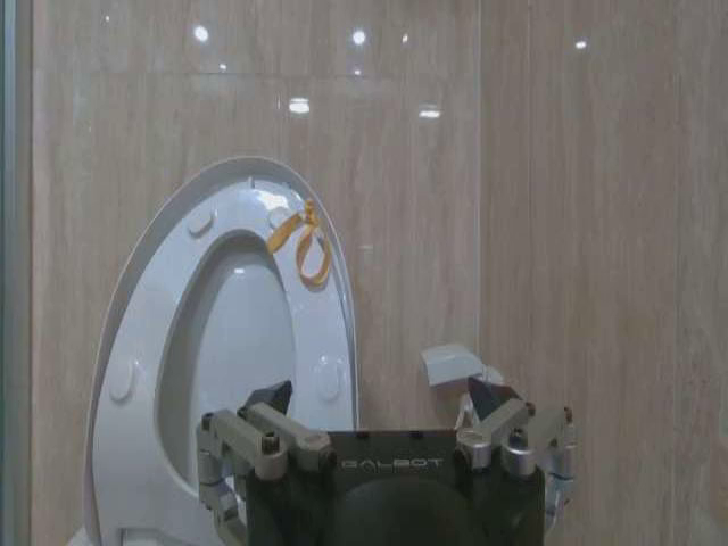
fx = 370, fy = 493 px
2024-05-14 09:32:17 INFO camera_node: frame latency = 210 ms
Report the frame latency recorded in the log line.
The frame latency is 210 ms.
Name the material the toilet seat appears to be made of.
White plastic.
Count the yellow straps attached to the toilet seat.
There is one yellow strap.
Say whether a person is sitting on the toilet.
No, nobody is there.
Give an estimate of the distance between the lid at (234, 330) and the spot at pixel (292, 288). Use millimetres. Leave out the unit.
123
